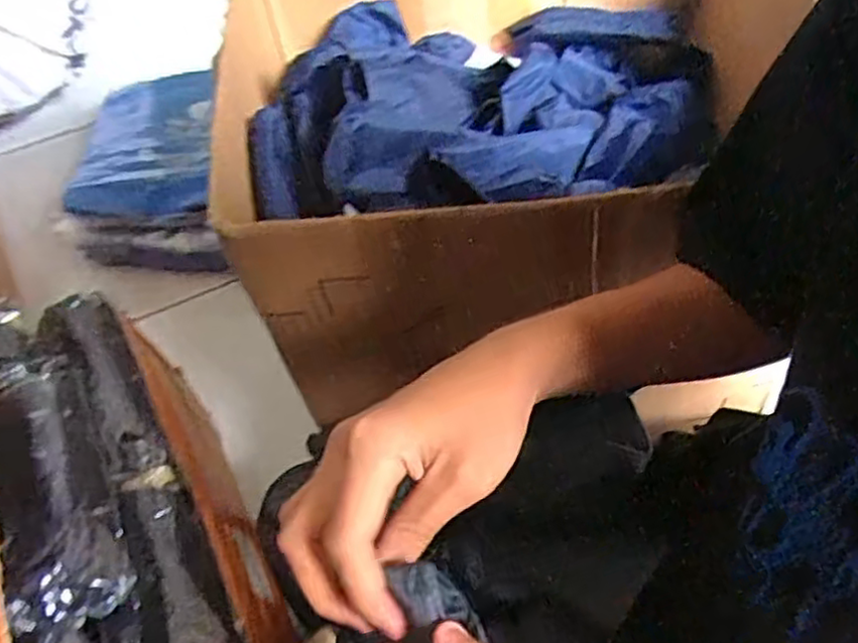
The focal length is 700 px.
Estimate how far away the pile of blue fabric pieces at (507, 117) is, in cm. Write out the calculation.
Endpoints: (249, 120), (711, 85)
True size ≈ 40.3 cm
Apparent size = √((711 − 249)² + (120 − 85)²) = 463 px
Depth = focal length × true size / apparent size = 700 × 40.3 / 463 = 60.9 cm
